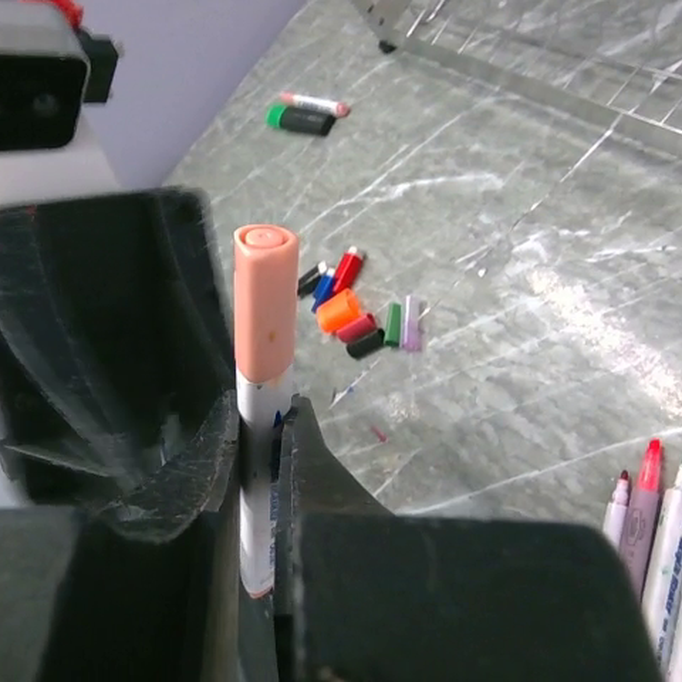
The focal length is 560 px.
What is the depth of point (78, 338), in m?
0.171
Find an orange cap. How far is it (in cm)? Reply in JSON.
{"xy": [340, 311], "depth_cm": 43.8}
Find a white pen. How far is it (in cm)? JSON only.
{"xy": [614, 517], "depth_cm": 26.6}
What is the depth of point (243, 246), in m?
0.099
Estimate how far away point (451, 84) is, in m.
0.470
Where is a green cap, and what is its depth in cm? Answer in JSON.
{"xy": [273, 117], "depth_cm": 62.0}
